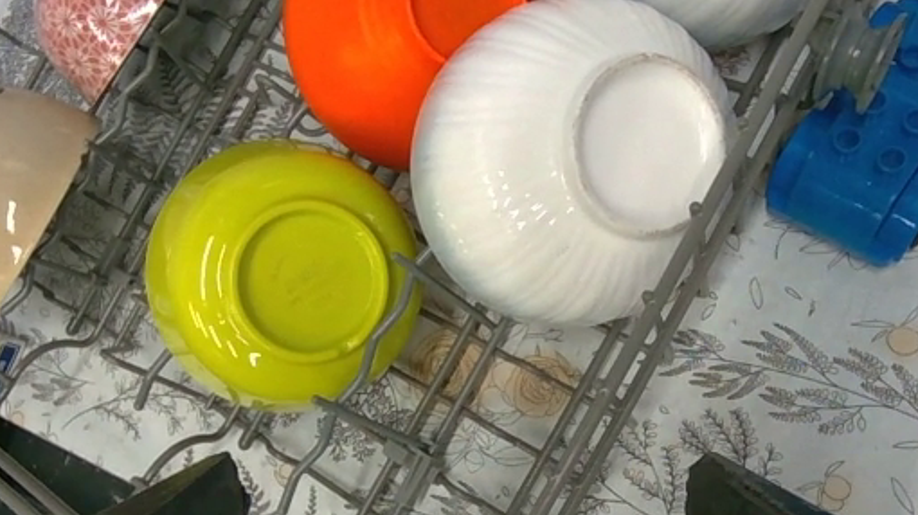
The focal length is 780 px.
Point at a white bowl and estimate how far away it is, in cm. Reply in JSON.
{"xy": [578, 119], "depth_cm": 22.8}
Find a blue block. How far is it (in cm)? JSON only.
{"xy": [864, 170], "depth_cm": 26.8}
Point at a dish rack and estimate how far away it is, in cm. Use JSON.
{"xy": [207, 87], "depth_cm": 41.1}
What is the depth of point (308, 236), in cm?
27.8
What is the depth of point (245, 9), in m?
0.413
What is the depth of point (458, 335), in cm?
34.7
